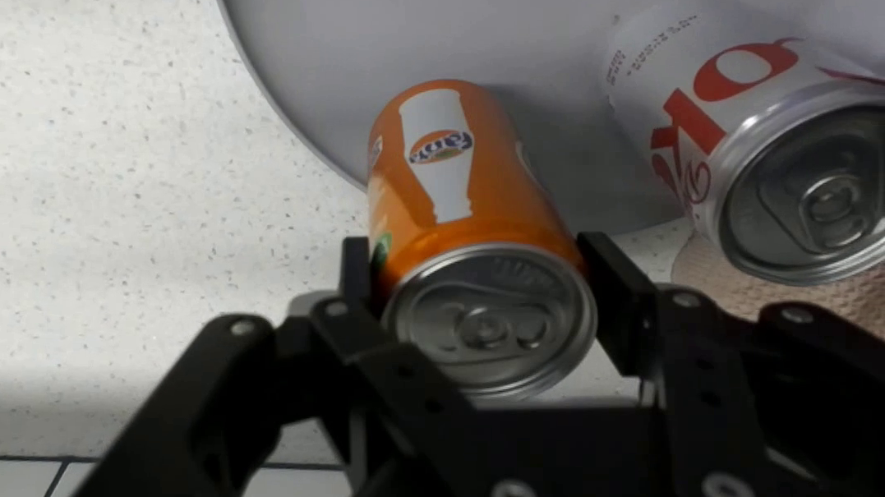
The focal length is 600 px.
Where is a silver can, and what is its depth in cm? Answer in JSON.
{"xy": [751, 111], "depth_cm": 15.1}
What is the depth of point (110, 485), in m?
0.078
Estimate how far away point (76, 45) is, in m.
0.254
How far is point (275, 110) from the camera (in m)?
0.243
